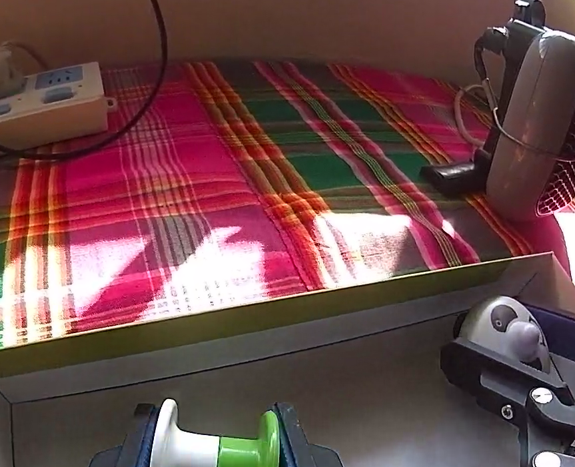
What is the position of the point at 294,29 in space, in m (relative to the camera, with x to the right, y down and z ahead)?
(0.014, -0.199, 0.366)

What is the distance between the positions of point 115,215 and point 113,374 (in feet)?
0.30

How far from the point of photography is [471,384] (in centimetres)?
13.5

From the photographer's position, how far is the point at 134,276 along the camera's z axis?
0.16m

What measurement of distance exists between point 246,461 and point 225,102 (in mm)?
256

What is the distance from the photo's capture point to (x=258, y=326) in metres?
0.12

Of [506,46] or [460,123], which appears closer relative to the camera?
[506,46]

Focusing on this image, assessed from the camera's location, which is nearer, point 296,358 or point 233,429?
point 233,429

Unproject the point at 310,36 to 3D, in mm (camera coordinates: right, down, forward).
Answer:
(29, -197, 377)

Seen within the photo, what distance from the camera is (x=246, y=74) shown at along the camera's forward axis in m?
0.34

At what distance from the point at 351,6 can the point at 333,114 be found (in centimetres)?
15.2

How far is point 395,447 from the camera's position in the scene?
12.7 cm

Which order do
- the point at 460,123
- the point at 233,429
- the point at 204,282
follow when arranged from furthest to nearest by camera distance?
the point at 460,123
the point at 204,282
the point at 233,429

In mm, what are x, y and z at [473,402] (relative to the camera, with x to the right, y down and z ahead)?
(79, 64, 146)

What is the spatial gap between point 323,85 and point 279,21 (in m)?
0.08

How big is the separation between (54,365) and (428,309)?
14.2 cm

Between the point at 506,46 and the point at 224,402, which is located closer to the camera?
the point at 224,402

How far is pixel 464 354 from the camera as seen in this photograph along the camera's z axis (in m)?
0.14

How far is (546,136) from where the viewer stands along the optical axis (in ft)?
0.66

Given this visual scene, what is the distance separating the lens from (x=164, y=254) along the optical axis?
17.1 cm

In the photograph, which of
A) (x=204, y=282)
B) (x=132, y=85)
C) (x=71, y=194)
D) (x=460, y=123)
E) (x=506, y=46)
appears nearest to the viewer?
(x=204, y=282)

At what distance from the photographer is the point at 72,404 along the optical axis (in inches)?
4.41

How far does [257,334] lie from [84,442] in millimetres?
66
